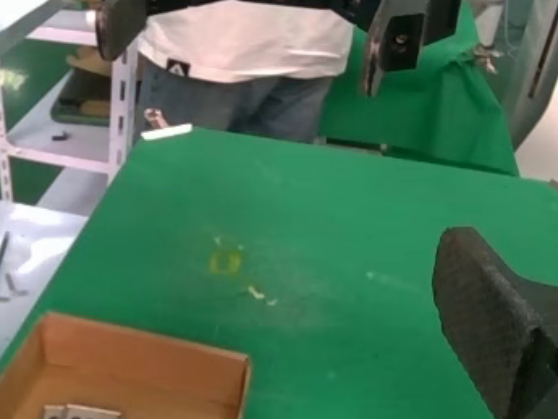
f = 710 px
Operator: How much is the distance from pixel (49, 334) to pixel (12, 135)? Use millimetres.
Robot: 1293 millimetres.
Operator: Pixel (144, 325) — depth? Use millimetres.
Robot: 647 millimetres.
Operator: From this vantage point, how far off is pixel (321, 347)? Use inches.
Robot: 26.1 inches.
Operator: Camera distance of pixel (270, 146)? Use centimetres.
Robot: 96.6 centimetres.
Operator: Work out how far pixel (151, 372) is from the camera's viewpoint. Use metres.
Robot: 0.586 metres.
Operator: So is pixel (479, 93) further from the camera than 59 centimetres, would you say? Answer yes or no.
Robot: Yes.
